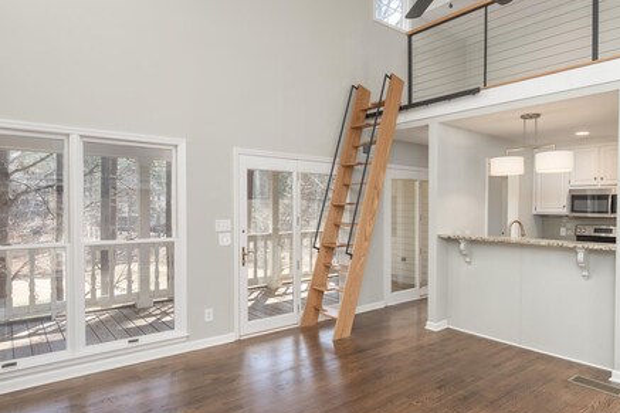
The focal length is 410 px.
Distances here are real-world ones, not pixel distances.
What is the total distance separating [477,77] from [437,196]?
10.8ft

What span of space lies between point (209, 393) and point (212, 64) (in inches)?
124

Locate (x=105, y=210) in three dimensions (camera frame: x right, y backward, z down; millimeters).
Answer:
(-1837, -4064, 41)

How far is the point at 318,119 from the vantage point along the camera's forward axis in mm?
5200

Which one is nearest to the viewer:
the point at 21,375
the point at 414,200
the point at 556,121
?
the point at 21,375

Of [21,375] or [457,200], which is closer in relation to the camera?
[21,375]

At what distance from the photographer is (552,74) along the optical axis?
362 centimetres

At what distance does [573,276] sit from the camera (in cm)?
364

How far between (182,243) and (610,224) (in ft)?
19.4

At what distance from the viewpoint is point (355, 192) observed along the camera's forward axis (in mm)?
5439

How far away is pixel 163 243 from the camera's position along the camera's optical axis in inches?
170

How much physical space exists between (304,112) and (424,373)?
323 cm

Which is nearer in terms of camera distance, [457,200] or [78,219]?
[78,219]

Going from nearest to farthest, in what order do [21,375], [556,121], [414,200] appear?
[21,375], [556,121], [414,200]

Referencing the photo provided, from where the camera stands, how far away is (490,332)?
14.4ft

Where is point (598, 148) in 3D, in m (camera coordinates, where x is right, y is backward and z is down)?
(4.21, -5.54, -0.85)

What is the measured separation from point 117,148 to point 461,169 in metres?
3.79

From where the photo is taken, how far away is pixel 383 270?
5.85 meters

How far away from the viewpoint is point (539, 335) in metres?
3.91

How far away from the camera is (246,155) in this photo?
4.68 m

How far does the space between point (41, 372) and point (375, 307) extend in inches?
147

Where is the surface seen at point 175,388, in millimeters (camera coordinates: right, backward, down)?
(-1072, -3527, 1482)

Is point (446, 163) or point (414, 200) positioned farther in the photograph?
point (414, 200)
